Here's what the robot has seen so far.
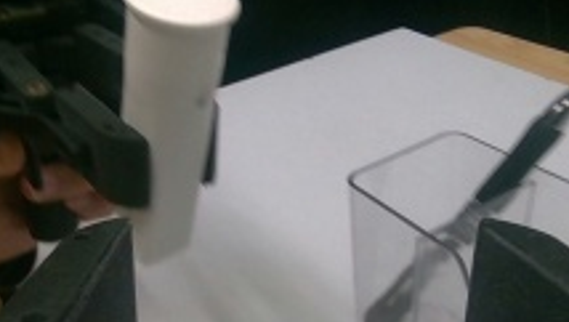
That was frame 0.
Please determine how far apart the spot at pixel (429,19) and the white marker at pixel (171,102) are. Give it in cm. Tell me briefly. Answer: Around 135.8cm.
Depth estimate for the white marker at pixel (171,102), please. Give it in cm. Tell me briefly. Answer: Looks like 14.5cm.
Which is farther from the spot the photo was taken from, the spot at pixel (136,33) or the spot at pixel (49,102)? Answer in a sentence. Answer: I'd go with the spot at pixel (49,102).
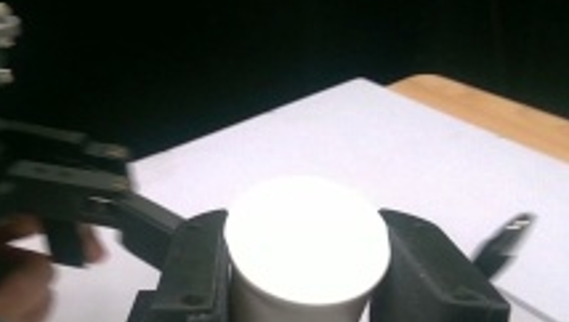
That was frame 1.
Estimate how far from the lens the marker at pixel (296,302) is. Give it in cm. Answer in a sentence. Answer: It's roughly 8.4cm from the lens.
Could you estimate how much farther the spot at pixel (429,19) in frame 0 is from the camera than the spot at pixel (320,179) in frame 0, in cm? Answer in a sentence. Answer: It's 98.6cm farther away.
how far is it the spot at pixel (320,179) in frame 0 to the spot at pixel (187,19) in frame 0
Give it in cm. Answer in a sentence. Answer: That's roughly 30.7cm.
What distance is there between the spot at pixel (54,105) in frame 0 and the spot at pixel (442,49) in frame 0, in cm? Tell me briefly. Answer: 51.9cm or so.
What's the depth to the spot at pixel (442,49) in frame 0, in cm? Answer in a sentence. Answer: It's about 62.6cm away.
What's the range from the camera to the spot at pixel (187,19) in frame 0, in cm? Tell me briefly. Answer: 13.0cm or so.
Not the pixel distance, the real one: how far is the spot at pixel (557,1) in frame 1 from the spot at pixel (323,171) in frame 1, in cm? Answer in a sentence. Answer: My estimate is 135.0cm.
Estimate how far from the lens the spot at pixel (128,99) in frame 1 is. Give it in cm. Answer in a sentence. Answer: I'd say 91.7cm.
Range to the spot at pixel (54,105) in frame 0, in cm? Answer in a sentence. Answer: That's 17.2cm.
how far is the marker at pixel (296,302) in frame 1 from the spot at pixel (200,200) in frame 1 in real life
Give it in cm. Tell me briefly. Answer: approx 41.5cm
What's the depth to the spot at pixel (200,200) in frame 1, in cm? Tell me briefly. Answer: Roughly 49.2cm from the viewpoint.
